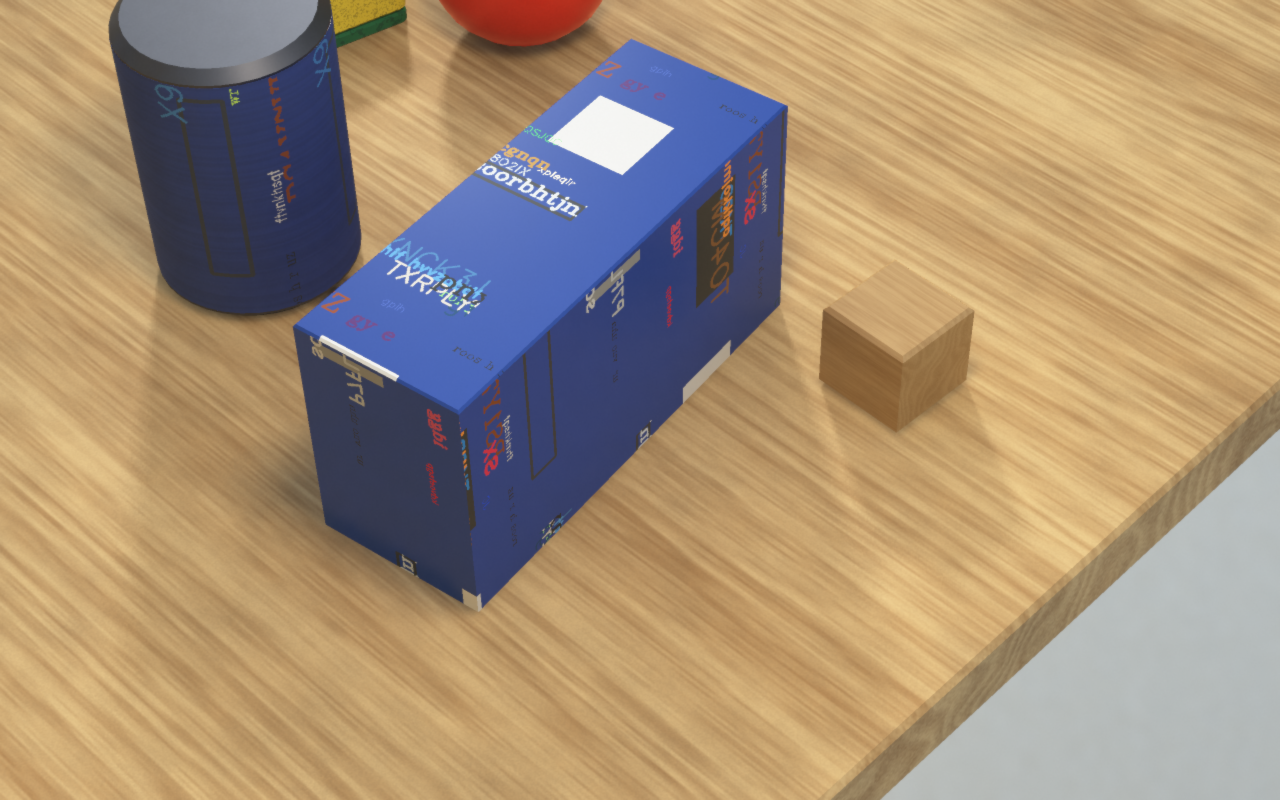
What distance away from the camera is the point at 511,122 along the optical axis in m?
0.911

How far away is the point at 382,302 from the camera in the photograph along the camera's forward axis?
708 millimetres

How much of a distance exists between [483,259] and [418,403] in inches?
2.32

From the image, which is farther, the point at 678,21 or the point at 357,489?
the point at 678,21

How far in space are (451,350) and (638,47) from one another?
15.5 centimetres

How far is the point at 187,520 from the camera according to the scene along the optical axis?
76.9 centimetres

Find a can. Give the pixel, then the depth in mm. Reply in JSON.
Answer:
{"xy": [240, 147], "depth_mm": 777}

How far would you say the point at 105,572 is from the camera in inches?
29.69

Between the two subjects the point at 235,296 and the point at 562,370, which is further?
the point at 235,296

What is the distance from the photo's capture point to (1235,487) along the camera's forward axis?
183.2cm

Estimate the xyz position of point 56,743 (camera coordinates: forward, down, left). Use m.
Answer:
(0.707, 0.103, 0.176)

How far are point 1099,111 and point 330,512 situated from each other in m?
0.349

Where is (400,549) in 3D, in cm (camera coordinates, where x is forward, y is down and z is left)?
(74.5, 4.7, 7.6)

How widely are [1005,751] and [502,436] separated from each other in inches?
40.58

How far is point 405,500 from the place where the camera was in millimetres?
724

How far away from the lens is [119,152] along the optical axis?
90.1 centimetres

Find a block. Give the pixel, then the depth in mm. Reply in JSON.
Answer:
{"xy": [895, 345], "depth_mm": 771}

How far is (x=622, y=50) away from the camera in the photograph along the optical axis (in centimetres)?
79.3

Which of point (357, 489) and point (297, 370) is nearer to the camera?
point (357, 489)
